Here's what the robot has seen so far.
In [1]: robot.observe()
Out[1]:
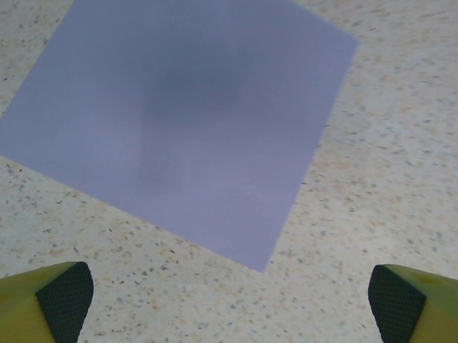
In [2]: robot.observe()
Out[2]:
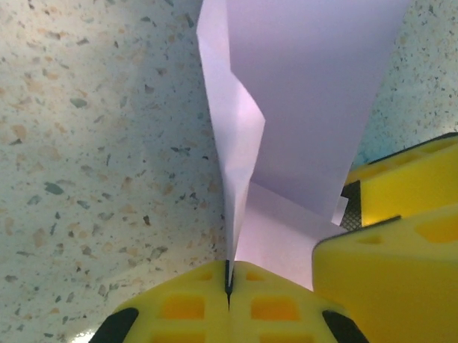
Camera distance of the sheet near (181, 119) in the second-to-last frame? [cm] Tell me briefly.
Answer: Close to 20.2 cm.
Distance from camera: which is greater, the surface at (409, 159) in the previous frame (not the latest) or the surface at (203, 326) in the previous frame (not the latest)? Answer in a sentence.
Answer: I'd go with the surface at (409, 159) in the previous frame (not the latest).
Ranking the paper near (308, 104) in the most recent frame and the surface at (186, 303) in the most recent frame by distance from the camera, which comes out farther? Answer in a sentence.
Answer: The paper near (308, 104) in the most recent frame is farther.
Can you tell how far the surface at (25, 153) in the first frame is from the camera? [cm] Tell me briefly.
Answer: Looks like 18.1 cm.
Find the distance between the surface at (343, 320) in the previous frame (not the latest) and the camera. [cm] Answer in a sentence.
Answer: The camera is 20.8 cm from the surface at (343, 320) in the previous frame (not the latest).
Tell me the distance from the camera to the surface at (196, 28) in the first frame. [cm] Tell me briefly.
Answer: 21.1 cm or so.
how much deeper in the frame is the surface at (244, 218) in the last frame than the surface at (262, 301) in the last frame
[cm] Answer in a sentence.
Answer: My estimate is 4.6 cm.
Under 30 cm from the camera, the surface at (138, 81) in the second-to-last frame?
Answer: Yes
